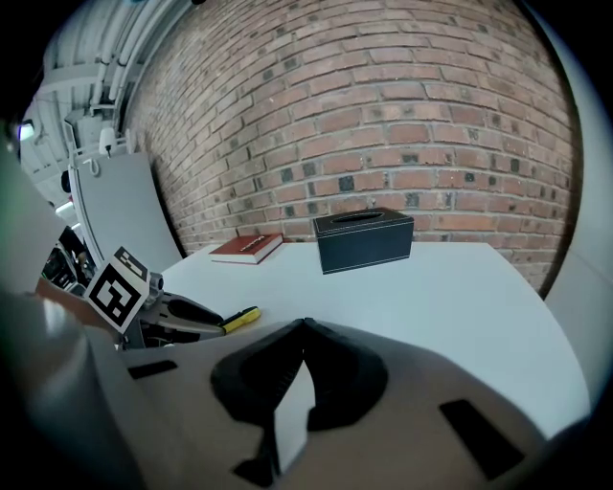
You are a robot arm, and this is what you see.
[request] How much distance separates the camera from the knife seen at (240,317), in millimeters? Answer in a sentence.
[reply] I'd estimate 209mm.
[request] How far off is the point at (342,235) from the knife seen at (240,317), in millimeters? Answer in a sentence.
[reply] My estimate is 226mm.
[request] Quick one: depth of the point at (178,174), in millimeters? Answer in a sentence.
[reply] Its depth is about 606mm.
